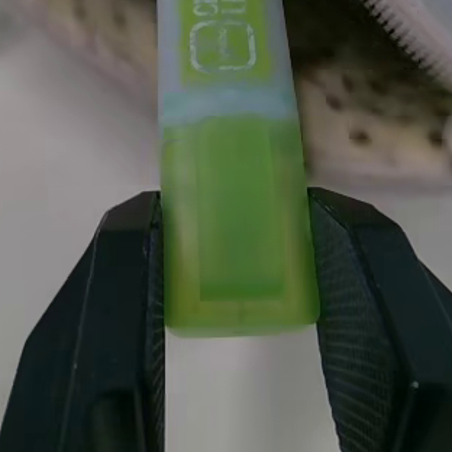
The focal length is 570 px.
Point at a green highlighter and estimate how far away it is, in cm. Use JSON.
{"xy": [239, 264], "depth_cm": 8.5}
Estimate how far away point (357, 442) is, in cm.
6.9
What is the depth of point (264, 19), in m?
0.104
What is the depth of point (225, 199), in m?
0.089
